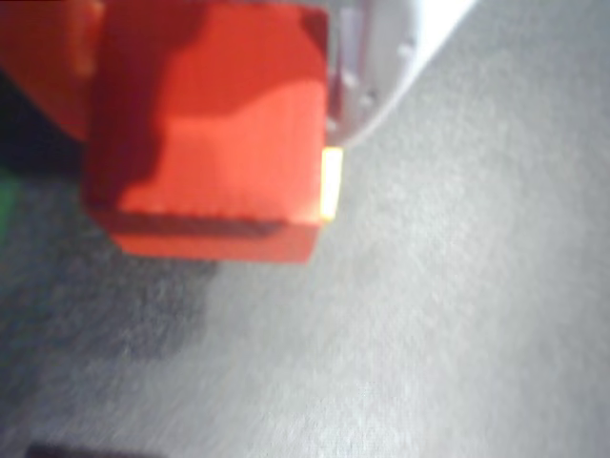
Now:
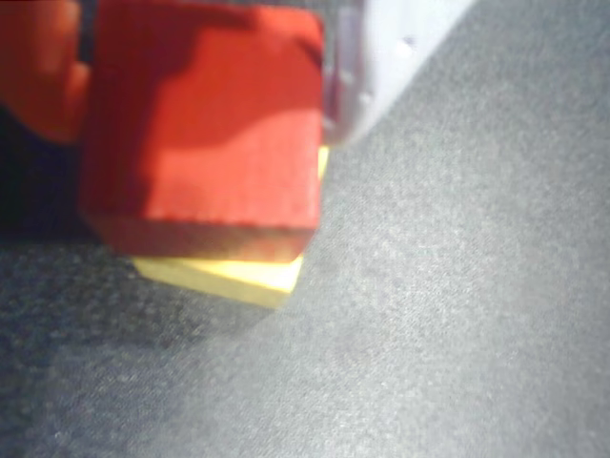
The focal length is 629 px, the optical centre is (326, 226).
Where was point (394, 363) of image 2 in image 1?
[404, 287]
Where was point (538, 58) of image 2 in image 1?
[536, 30]
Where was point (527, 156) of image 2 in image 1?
[523, 115]
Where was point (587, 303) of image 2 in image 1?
[571, 242]
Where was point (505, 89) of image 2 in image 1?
[506, 57]
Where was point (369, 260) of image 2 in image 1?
[385, 202]
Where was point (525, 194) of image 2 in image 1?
[520, 148]
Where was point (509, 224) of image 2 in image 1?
[505, 174]
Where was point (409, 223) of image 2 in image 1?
[419, 171]
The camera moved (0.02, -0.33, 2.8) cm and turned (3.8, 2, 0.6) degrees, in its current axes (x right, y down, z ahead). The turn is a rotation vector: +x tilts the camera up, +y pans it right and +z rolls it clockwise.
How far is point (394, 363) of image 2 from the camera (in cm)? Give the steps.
Same point in image 1: (404, 287)
Lens distortion: small
Corrected for the turn = (404, 287) rotated by (-3.8, -2, -0.6) degrees = (383, 328)
Disparity in y = 328 − 363 = -35 px
Pixels from centre = 328 − 226 = 102 px
Depth = (focal length × move down − pixels from centre × move ahead) / disparity = (629 × (-0.33) − 102 × 2.8) / (-35) = (-207.57 − 285.6) / (-35) = -493.17 / (-35) = 14.1 cm
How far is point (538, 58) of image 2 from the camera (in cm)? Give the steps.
Same point in image 1: (536, 30)
Lens distortion: too large to triangulate
Depth by eye ≈ 15.9 cm
